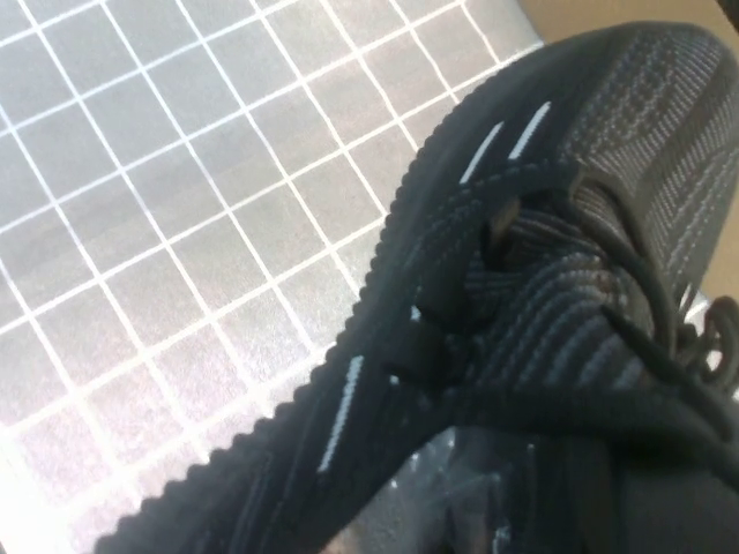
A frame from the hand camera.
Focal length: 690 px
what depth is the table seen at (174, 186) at Roughly 39.4 centimeters.
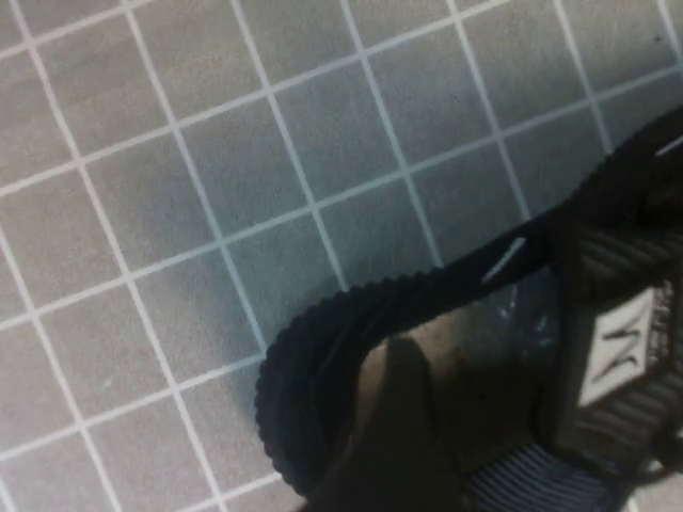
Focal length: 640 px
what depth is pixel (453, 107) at Roughly 25.3 centimeters.
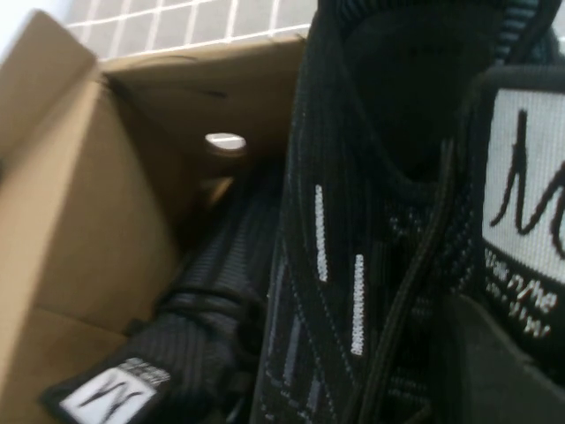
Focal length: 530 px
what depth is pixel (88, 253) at Roughly 27.4 centimeters.
